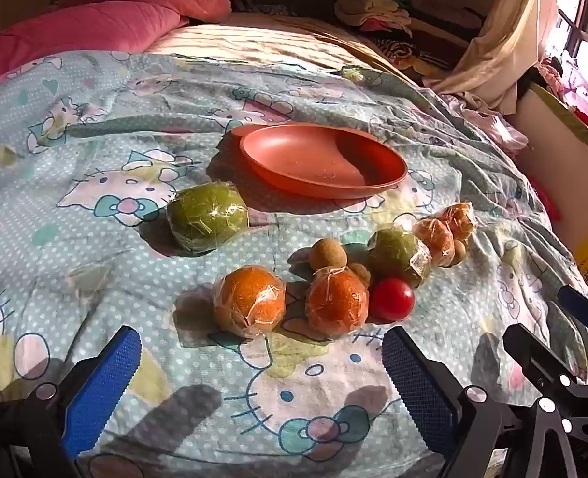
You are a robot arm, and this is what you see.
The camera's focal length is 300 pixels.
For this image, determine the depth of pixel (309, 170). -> 28 centimeters.
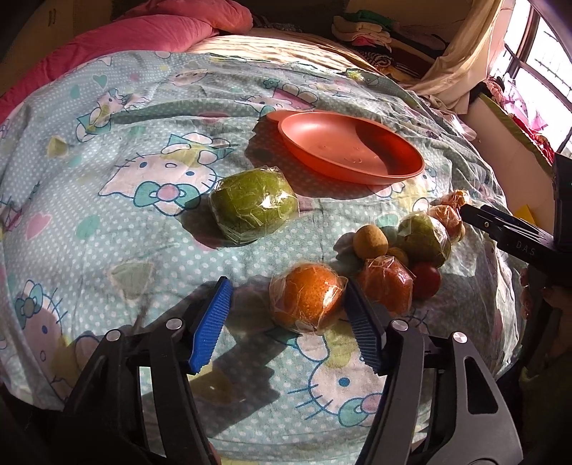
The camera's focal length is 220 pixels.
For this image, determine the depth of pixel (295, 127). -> 21 centimeters.
